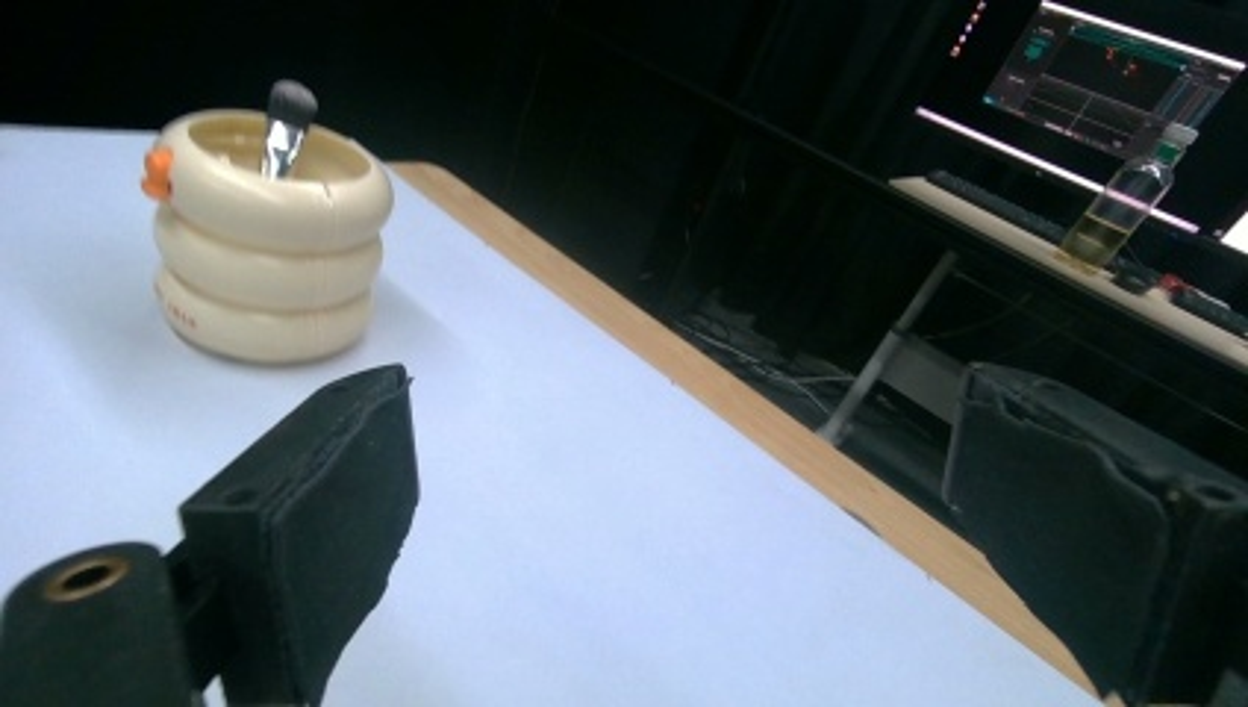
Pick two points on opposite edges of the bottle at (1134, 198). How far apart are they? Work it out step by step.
Physical size ≈ 7.6 cm
Edge pixels: (1110, 179), (1149, 210)
Size in the image = √((1149 - 1110)² + (210 - 179)²) = 50 px
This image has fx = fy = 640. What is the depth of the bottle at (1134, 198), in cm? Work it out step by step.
Depth = focal length × physical size / size in the image = 640 × 7.6 / 50 = 97.3 cm
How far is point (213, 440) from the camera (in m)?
0.277
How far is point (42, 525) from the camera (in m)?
0.223
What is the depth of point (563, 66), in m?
1.439
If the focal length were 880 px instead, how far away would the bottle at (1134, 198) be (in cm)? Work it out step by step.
Depth = focal length × physical size / size in the image = 880 × 7.6 / 50 = 133.8 cm
